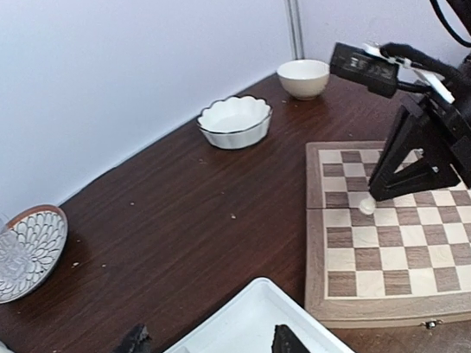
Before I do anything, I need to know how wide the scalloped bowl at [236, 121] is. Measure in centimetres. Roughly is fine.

about 13 cm

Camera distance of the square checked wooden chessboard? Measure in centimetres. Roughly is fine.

about 26 cm

